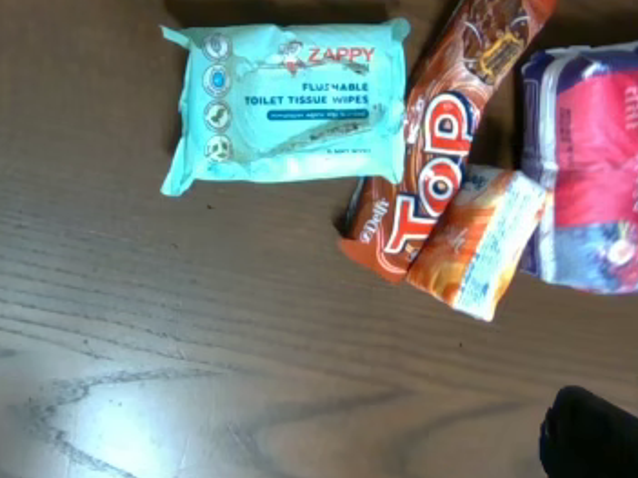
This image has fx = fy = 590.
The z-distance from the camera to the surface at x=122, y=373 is 30.6 centimeters.
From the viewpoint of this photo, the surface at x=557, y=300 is 38.1 centimeters away.
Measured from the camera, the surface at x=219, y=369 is 32.3 centimeters away.
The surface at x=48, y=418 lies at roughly 30.0 centimeters from the camera.
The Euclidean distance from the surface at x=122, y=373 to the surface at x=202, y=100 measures 15.1 centimeters.
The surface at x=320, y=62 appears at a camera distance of 27.3 centimeters.
